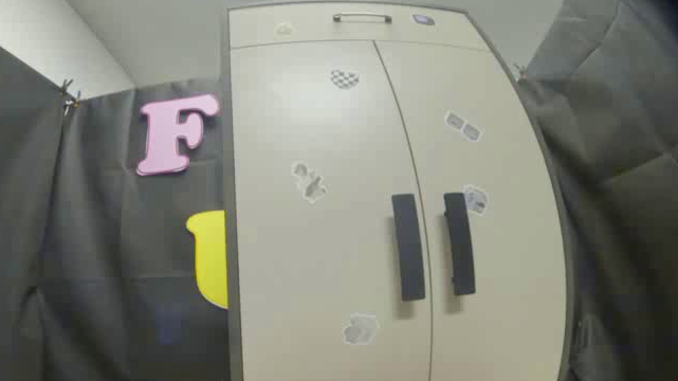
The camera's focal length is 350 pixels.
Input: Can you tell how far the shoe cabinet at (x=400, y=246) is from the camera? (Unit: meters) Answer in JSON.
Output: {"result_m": 0.450}
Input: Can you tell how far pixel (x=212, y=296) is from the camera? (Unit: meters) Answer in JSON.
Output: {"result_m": 0.934}
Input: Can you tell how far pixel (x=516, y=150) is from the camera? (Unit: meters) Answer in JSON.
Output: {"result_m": 0.501}
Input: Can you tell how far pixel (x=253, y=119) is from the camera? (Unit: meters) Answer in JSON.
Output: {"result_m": 0.538}
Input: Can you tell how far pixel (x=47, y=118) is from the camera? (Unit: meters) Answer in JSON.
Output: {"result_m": 0.935}
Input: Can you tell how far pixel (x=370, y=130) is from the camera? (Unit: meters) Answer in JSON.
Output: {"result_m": 0.532}
